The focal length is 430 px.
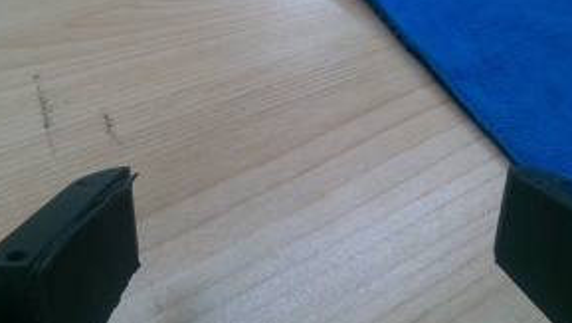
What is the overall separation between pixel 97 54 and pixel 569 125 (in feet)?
0.621

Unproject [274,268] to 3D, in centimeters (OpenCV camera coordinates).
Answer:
(-0.4, 3.3, 13.2)

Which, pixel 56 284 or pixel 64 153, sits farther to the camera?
pixel 64 153

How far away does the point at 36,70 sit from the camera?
0.170m

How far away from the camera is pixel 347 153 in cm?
15.6

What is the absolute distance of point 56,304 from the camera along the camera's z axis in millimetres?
64

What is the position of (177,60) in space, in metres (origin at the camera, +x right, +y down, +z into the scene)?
(-0.045, -0.042, 0.177)

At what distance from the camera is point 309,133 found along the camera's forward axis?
0.526 ft

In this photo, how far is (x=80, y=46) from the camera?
0.178 m

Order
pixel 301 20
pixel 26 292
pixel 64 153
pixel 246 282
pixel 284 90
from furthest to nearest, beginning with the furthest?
pixel 301 20 > pixel 284 90 > pixel 64 153 > pixel 246 282 > pixel 26 292

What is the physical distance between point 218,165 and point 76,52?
8.4 centimetres

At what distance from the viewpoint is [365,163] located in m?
0.154

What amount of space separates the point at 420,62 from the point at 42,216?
0.157 meters

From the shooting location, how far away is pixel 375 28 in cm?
19.4

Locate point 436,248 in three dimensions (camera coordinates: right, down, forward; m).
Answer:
(0.048, 0.028, 0.138)

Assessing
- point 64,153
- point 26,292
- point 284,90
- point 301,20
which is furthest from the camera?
point 301,20

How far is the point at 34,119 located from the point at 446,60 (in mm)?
165

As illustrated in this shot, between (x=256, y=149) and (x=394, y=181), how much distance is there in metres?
0.050

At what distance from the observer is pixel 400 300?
0.423ft

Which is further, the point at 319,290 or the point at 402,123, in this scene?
the point at 402,123

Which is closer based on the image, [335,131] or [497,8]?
[335,131]

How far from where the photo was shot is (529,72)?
18.0 centimetres

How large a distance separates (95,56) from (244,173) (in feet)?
0.278
